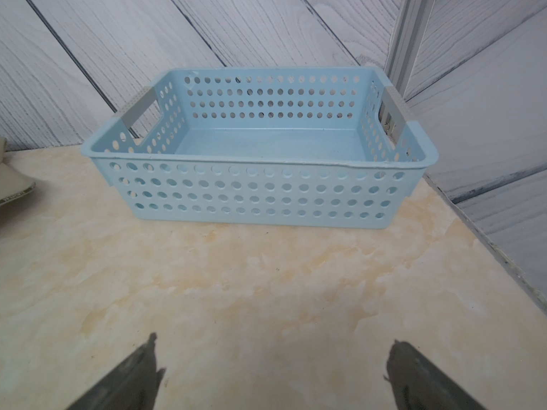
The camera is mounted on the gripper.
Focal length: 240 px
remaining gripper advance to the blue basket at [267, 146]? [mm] roughly 271 mm
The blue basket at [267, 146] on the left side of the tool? yes
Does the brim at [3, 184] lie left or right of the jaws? left
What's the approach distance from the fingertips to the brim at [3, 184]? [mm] roughly 173 mm
